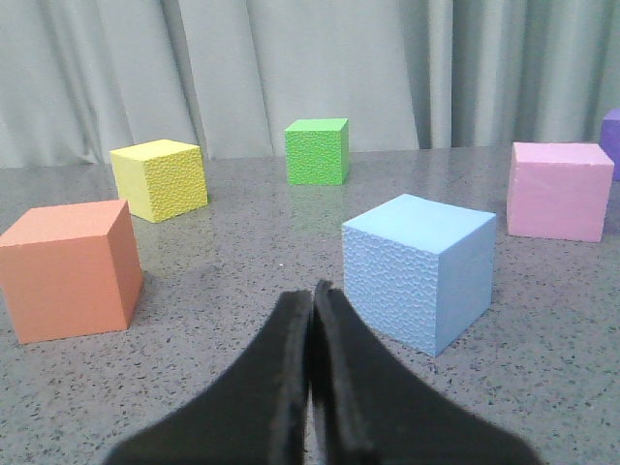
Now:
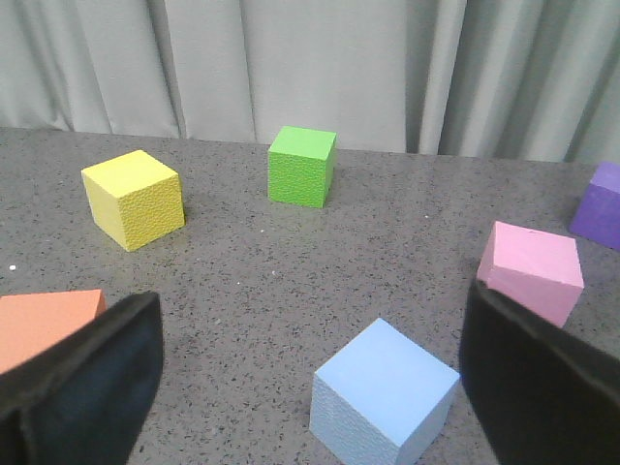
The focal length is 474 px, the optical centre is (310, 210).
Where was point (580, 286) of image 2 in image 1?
[610, 165]
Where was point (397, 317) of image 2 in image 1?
hidden
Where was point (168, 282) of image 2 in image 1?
[193, 237]
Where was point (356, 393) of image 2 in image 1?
[388, 231]
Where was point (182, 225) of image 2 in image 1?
[206, 203]
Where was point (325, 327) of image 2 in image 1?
hidden
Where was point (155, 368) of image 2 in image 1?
on the gripper
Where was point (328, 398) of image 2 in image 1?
[360, 247]
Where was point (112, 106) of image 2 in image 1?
[139, 133]
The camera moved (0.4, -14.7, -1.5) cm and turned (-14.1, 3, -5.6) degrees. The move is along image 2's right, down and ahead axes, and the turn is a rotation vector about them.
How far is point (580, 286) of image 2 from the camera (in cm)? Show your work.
Match in image 1: (610, 165)
Lens distortion: small
Corrected for the turn = (610, 165) rotated by (14.1, -3, 5.6) degrees = (598, 75)
Disparity in y = 75 − 286 = -211 px
Pixels from centre = 75 − 210 = -135 px
Depth = (focal length × move down − pixels from centre × move ahead) / disparity = (474 × (-14.7) − (-135) × (-1.5)) / (-211) = (-6967.8 − 202.5) / (-211) = -7170.3 / (-211) = 34.0 cm
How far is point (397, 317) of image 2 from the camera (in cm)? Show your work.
Match in image 1: hidden, so can't triangulate
Depth by eye ≈ 38.6 cm
